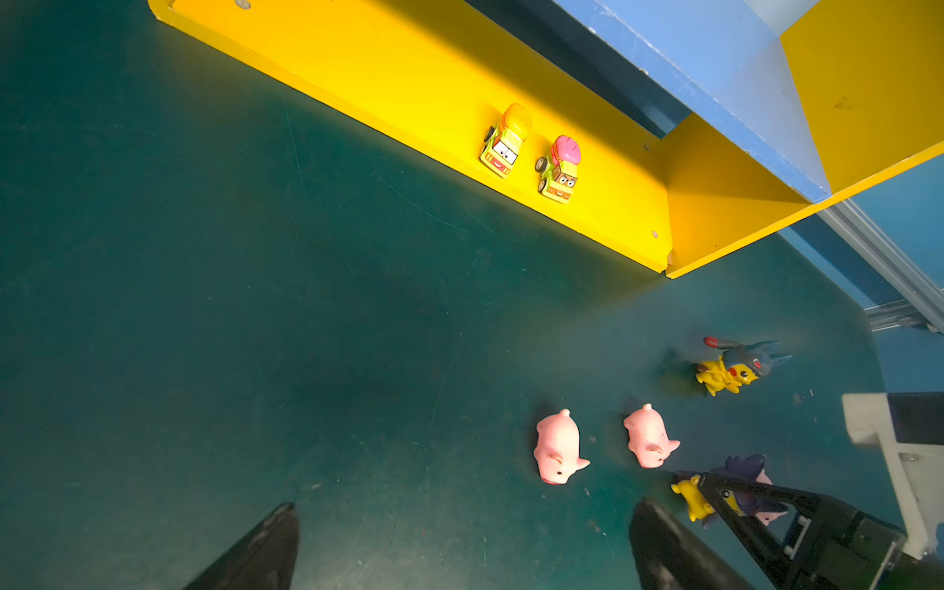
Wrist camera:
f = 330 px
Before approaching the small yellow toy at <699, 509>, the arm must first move 20 cm right and 17 cm down.
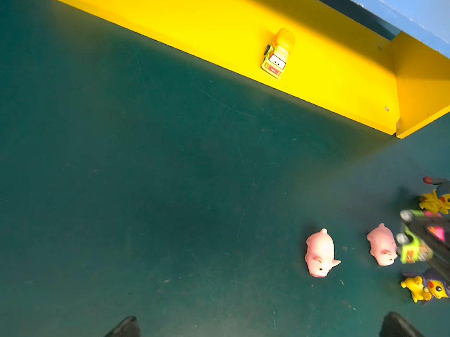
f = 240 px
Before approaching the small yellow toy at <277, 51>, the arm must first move 2 cm right and 9 cm up.
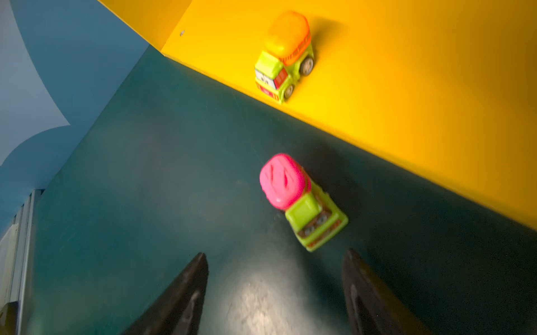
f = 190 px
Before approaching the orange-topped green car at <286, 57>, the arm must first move 1 cm right and 9 cm up.
